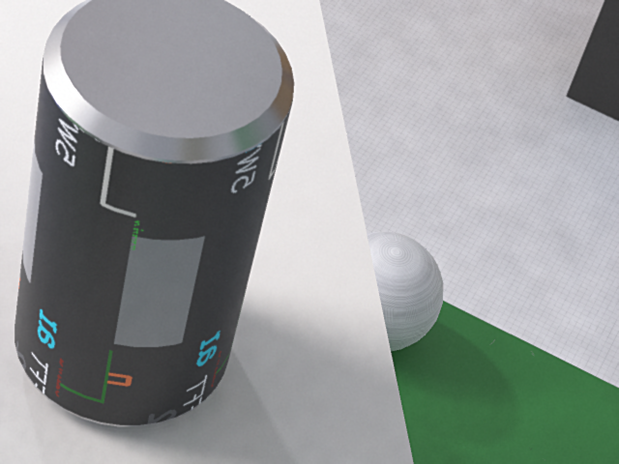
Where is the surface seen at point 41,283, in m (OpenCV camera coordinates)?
(-0.075, 0.014, 0.506)

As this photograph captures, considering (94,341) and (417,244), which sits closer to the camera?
(94,341)

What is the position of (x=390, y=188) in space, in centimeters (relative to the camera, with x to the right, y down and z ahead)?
(10.1, -5.4, 226.5)

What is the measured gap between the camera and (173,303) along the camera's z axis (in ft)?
1.620

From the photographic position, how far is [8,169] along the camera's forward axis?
59.9 centimetres

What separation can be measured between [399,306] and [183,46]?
14.52 inches

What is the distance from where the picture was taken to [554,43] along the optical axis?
2.516 m

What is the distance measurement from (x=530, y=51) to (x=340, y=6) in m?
0.269

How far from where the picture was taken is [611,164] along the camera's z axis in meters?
2.370

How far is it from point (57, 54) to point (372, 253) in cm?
38.3

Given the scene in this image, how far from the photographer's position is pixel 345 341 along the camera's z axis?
0.577 meters

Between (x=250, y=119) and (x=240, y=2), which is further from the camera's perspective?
(x=240, y=2)

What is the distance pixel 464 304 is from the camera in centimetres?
215.8

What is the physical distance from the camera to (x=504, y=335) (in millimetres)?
886

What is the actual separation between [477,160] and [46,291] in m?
1.849

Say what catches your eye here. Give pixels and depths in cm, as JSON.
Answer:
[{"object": "can", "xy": [146, 203], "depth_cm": 46.2}]

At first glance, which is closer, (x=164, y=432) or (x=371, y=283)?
(x=164, y=432)

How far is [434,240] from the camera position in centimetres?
222.0
